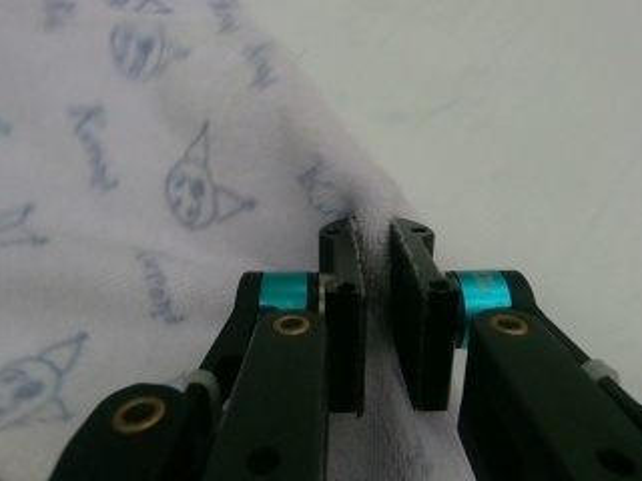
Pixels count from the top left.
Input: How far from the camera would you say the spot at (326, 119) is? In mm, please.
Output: 155
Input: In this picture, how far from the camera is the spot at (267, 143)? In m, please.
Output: 0.158
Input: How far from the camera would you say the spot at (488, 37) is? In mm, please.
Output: 206
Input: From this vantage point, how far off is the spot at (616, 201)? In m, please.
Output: 0.162
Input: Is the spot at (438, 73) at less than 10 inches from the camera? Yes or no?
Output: Yes.
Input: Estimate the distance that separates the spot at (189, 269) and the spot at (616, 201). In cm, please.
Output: 15.8
